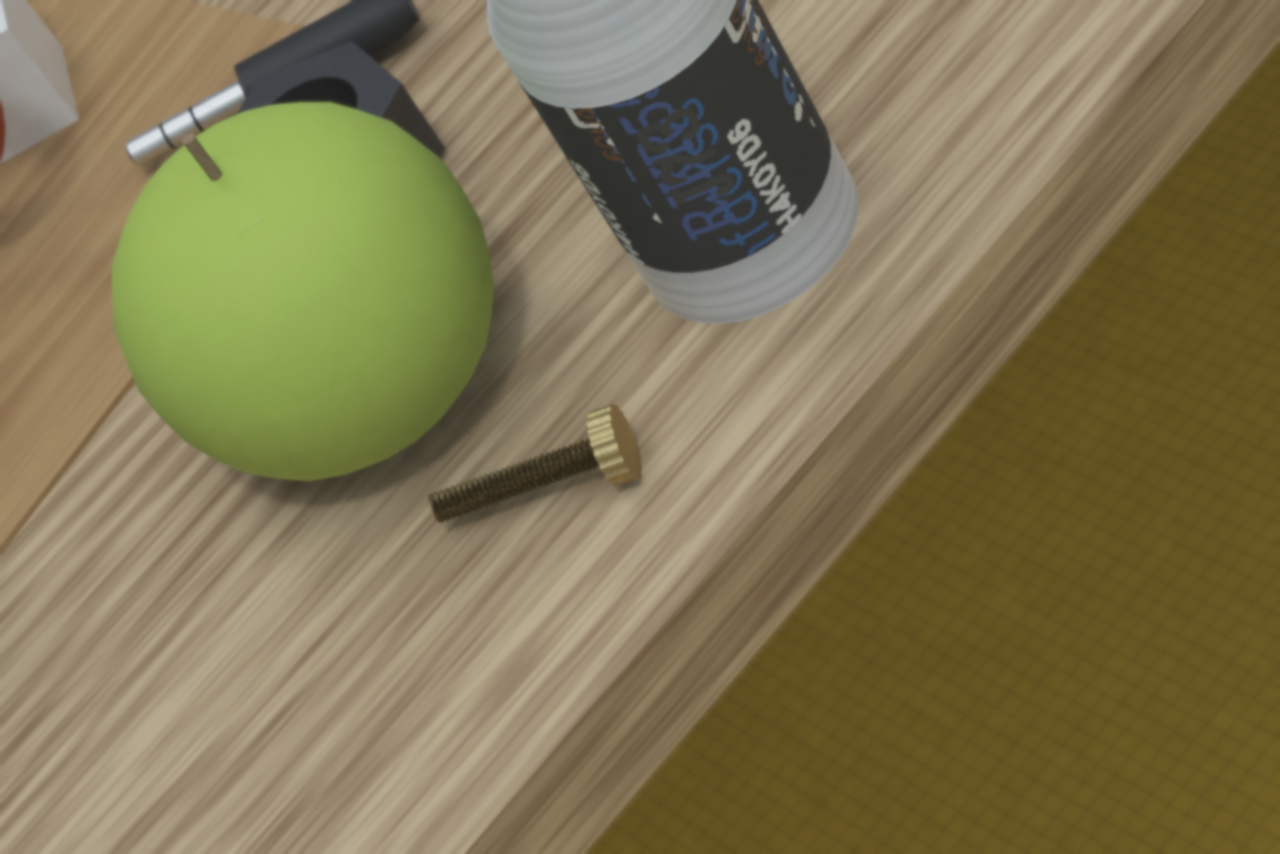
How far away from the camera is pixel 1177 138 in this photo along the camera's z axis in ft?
1.879

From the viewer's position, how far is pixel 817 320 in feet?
1.806

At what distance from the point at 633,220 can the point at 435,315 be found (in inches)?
1.57

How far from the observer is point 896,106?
0.577m

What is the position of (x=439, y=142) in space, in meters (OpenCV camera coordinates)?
(-0.042, -0.059, 0.621)

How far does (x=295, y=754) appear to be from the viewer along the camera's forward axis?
537 mm

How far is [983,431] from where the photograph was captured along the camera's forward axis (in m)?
1.516

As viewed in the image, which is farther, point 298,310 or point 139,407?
point 139,407

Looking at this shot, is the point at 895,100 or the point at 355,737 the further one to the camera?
the point at 895,100

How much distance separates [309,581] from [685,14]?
0.436 feet

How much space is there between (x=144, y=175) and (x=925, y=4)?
0.182 meters

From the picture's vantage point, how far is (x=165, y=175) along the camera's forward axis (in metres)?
0.550

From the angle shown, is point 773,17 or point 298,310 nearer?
point 298,310

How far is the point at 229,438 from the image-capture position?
54.4 cm

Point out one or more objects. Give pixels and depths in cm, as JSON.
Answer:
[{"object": "bolt", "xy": [544, 470], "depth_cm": 54.3}]

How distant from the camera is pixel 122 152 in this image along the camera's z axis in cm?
66.9

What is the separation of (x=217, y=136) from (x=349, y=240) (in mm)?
38

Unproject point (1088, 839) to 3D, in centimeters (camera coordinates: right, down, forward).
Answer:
(20.1, 18.5, 134.3)
